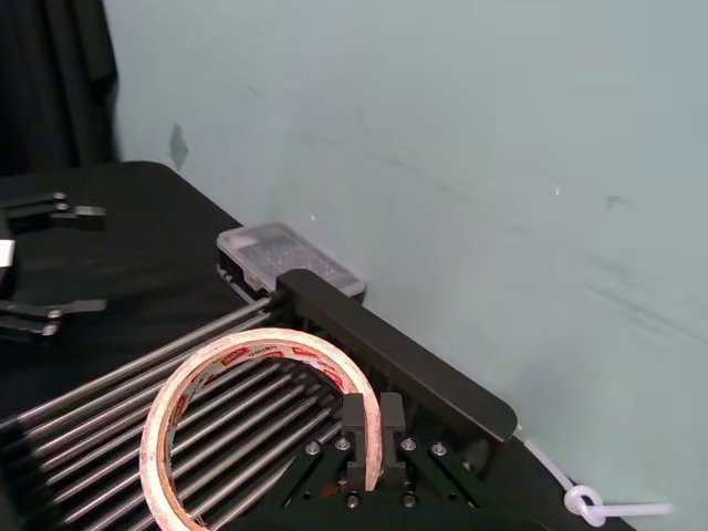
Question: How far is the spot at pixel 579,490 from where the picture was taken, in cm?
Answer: The spot at pixel 579,490 is at a depth of 32.1cm.

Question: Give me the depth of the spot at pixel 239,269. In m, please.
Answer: The spot at pixel 239,269 has a depth from the camera of 0.465m.

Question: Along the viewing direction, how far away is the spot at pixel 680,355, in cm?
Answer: The range from the camera to the spot at pixel 680,355 is 26.3cm.

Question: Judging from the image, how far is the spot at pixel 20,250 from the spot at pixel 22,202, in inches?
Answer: The vector from the spot at pixel 20,250 to the spot at pixel 22,202 has a length of 10.4in.

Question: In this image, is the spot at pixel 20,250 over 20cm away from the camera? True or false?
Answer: True

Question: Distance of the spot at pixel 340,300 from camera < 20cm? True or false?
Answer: False

